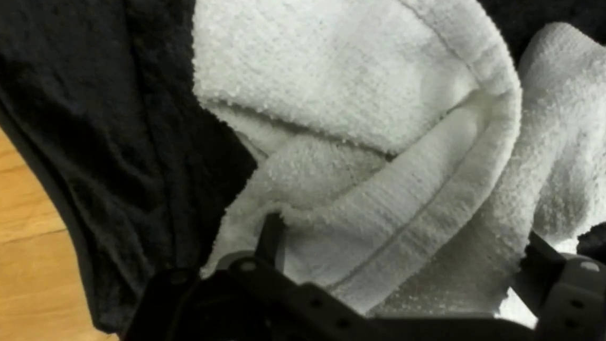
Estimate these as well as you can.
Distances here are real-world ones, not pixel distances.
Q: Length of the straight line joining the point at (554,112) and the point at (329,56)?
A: 83 millimetres
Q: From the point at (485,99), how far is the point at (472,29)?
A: 24 millimetres
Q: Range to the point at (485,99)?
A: 132 millimetres
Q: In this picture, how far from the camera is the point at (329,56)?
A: 130 millimetres
